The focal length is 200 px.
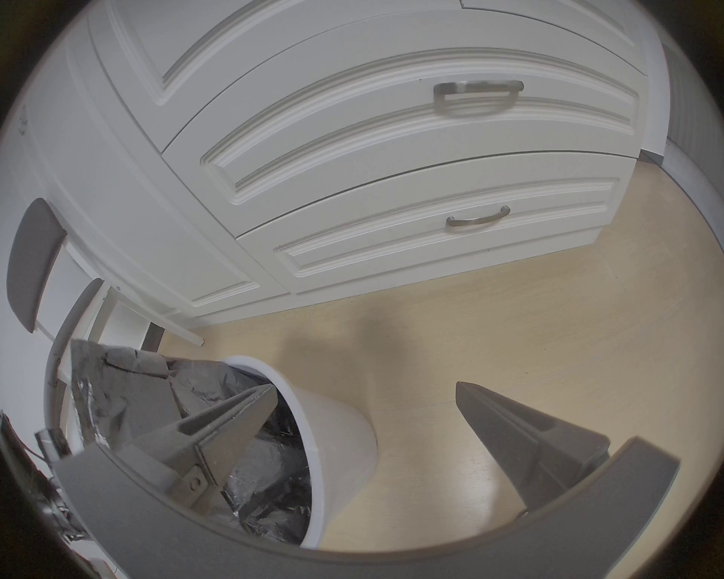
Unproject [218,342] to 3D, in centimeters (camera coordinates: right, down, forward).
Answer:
(-49.0, 18.0, 56.6)

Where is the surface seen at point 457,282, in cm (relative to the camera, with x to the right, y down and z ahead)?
(21.1, -1.7, 40.4)

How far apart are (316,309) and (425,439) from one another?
0.377 metres

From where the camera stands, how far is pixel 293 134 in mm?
178

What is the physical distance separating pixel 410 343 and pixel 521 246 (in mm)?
310

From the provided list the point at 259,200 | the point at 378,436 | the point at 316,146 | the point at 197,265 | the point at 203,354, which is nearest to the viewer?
the point at 316,146

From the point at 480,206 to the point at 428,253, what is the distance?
0.122 m

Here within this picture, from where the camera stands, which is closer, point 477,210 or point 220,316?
point 477,210

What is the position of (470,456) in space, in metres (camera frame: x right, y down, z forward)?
(0.175, 0.269, 0.230)

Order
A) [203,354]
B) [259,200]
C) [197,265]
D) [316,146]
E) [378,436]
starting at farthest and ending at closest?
[203,354], [197,265], [378,436], [259,200], [316,146]

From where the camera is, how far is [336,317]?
0.465 metres

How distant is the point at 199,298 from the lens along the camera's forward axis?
0.460 meters

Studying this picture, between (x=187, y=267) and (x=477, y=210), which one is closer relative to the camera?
(x=477, y=210)

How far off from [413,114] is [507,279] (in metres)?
0.368

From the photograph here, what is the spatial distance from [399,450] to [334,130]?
470 mm

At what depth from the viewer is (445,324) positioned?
36.7 centimetres

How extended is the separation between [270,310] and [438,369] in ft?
1.498

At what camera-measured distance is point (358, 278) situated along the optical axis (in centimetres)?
39.8

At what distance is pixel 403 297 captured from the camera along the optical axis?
16.96 inches

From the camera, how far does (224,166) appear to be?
197mm

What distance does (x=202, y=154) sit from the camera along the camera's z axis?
177mm

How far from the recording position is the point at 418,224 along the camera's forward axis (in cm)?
29.0

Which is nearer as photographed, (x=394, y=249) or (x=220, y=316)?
(x=394, y=249)
